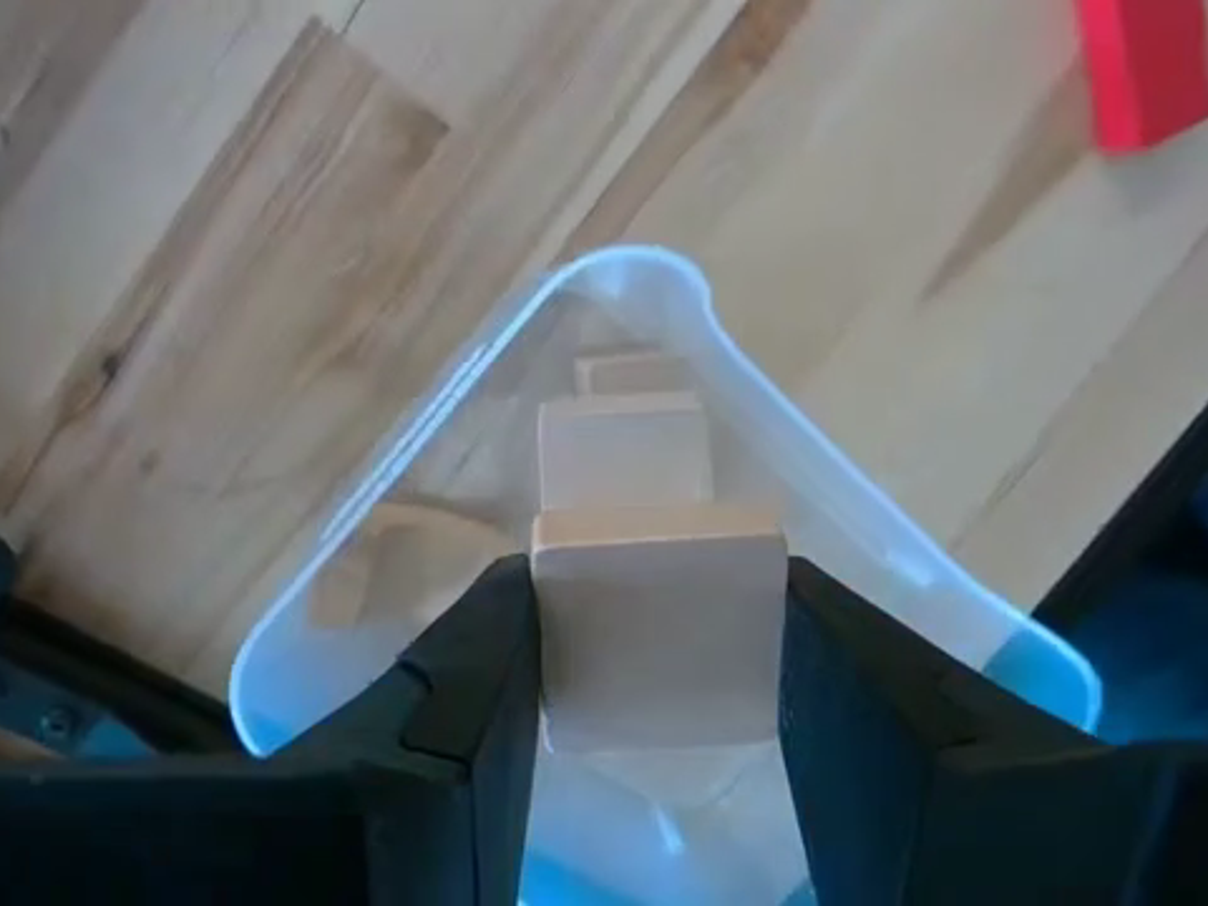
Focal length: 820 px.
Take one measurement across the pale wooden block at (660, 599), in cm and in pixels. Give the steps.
Real span ≈ 3.0 cm
Edge pixels: (657, 509), (667, 745)
Apparent span = √((667 − 657)² + (745 − 509)²) = 236 px
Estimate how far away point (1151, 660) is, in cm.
32.7
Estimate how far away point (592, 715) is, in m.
0.10
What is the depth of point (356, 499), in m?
0.24
